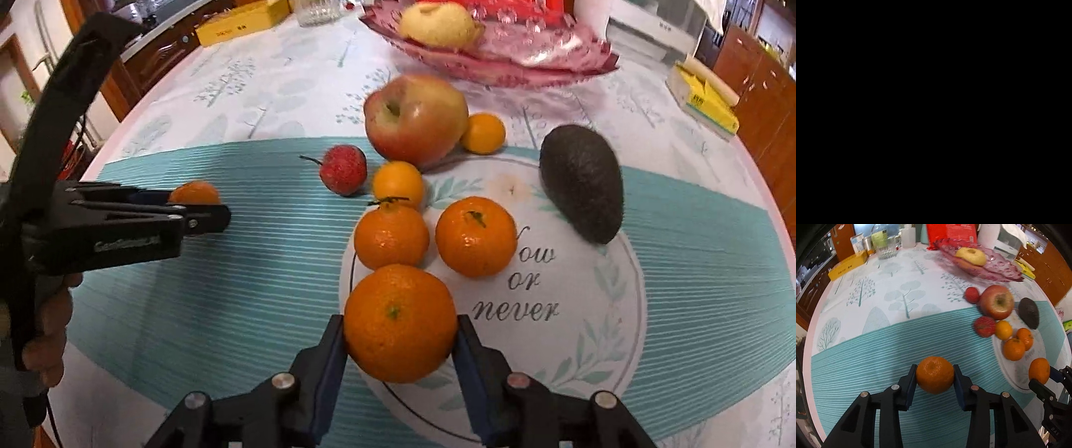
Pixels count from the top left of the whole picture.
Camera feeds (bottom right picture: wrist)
[request] The round orange mandarin at 935,375: how wide, in m?
[reply] 0.04 meters.
[request] Range to the round orange mandarin at 935,375, in m?
[reply] 0.10 meters.
[request] From this vantage point, how far off is the teal-striped counter at 865,362, in m?
[reply] 0.14 meters.
